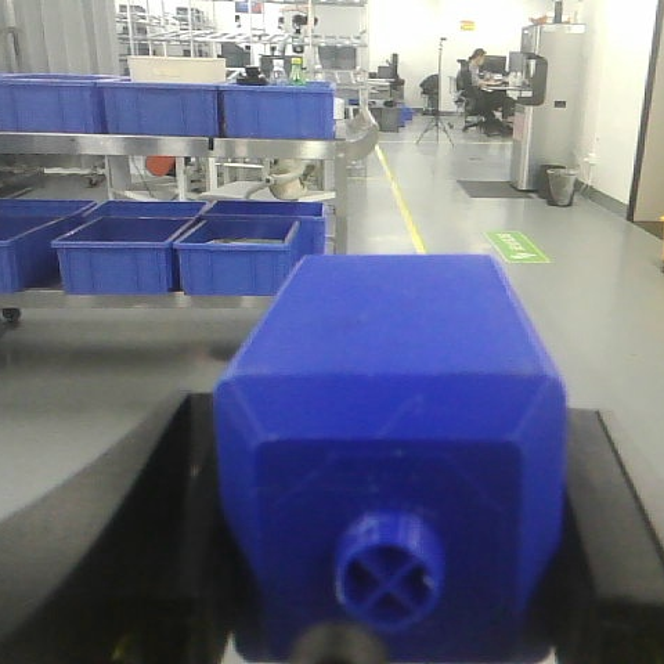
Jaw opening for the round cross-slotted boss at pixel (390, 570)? 1.2 cm.
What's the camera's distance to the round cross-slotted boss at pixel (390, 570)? 7.8 cm.
